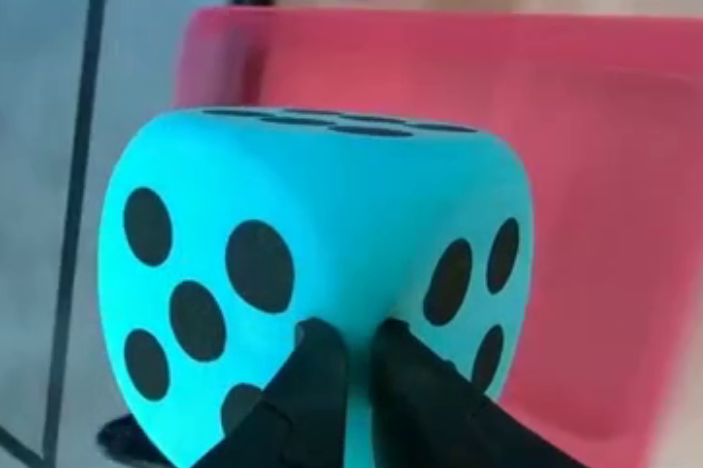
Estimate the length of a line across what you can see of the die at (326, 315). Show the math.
Real span: about 9.8 cm
Edges: (100, 295), (517, 333)
Span in the image = sqrt((517 - 100)^2 + (333 - 295)^2) = 419 px
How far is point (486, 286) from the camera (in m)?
0.133
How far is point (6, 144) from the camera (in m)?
1.972
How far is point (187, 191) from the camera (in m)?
0.121
